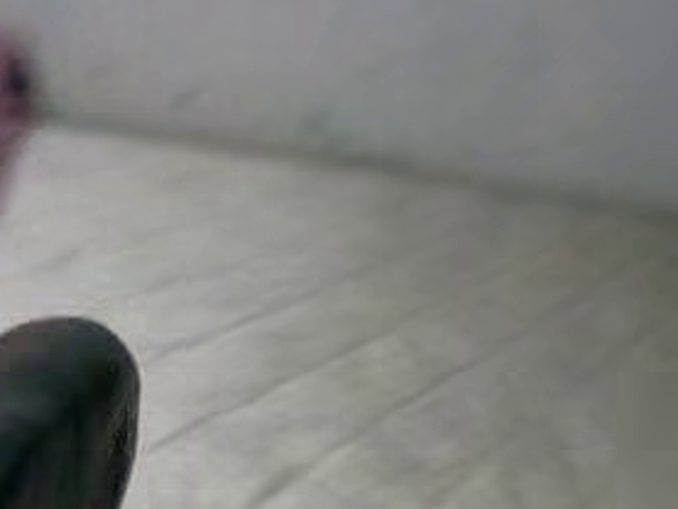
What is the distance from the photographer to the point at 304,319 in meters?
1.02

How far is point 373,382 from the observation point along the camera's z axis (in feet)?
3.05

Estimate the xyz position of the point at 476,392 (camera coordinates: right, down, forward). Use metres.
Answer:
(0.134, 0.136, 0.955)

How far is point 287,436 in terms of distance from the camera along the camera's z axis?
823 millimetres

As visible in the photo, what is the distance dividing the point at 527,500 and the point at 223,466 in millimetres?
255

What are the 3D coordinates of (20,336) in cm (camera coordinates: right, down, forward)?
(-3.0, 0.8, 9.6)

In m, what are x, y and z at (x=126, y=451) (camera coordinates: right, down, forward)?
(-0.022, 0.021, 0.103)

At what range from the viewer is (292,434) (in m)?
0.83

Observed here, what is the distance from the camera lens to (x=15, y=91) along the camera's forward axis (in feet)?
4.17

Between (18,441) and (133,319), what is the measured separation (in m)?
0.89

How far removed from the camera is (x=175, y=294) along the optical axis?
1.01 meters

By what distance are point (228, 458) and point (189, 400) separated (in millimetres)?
83

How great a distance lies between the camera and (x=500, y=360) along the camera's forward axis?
1025 mm

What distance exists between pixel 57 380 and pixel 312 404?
31.53 inches

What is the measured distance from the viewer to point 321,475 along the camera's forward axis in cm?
78.4

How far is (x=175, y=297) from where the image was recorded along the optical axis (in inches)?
39.50
